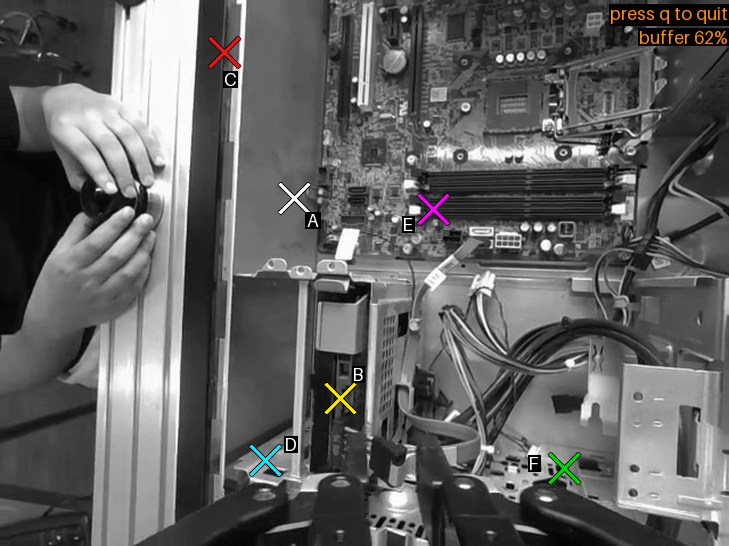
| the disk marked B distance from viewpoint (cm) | 24 |
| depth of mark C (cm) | 24 |
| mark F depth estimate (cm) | 32 |
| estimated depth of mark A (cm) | 36 |
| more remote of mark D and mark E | mark E |
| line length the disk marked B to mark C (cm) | 20 |
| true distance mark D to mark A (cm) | 19 |
